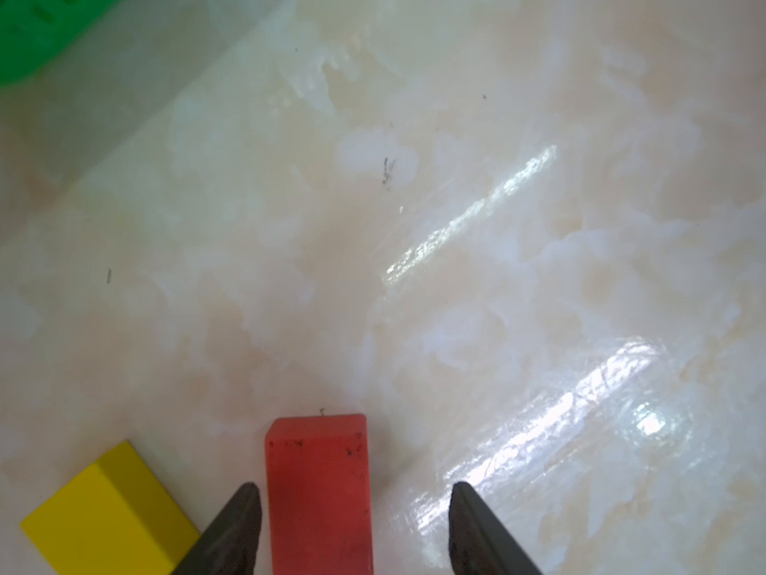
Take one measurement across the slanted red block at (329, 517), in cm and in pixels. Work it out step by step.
True size ≈ 3.0 cm
Endpoints: (269, 520), (370, 515)
Apparent size = √((370 − 269)² + (520 − 515)²) = 101 px
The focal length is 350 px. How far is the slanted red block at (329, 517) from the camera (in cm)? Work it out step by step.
Depth = focal length × true size ÷ apparent size = 350 × 3.0 ÷ 101 = 10.4 cm
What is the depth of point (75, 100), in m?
0.107
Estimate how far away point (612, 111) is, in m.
0.106
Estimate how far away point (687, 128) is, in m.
0.107
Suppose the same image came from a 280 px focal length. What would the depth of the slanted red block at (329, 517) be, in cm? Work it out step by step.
Depth = focal length × true size ÷ apparent size = 280 × 3.0 ÷ 101 = 8.3 cm
